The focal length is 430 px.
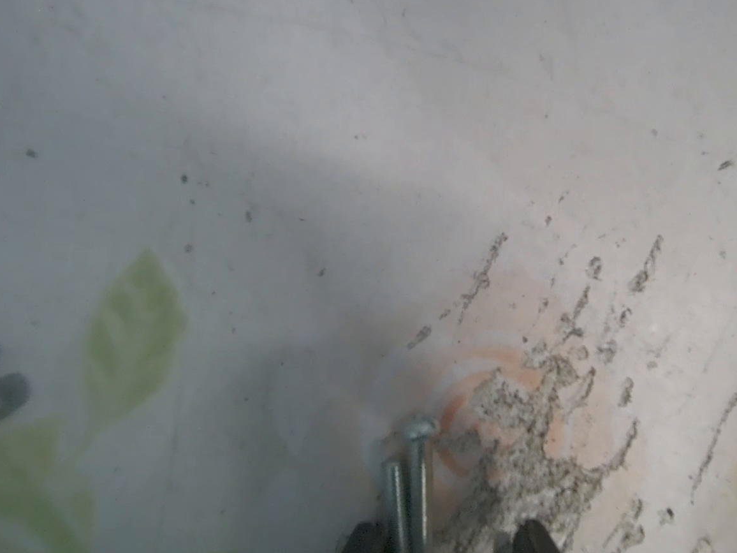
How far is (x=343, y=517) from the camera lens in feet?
0.319

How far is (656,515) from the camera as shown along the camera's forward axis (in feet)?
0.334

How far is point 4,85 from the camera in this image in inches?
3.70

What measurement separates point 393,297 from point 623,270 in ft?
0.198

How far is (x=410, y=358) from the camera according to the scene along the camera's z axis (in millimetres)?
98

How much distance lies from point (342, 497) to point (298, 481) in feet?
0.034

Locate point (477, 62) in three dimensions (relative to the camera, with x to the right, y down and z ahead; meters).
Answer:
(0.026, -0.047, 0.099)

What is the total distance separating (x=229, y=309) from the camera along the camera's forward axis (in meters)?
0.096

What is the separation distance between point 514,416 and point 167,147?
0.094 metres

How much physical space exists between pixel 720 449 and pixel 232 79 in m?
0.150

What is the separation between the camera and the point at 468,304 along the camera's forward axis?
9.9 cm

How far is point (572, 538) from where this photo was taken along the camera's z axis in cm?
10.0

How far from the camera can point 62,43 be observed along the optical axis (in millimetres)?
94

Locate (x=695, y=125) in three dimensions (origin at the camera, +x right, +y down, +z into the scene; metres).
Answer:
(0.088, -0.038, 0.101)

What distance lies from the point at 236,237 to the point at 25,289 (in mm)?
38

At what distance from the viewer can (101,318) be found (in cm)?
9.5

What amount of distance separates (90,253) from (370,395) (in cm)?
6.1

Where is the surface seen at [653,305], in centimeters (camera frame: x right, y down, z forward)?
(7.6, 0.7, 10.1)
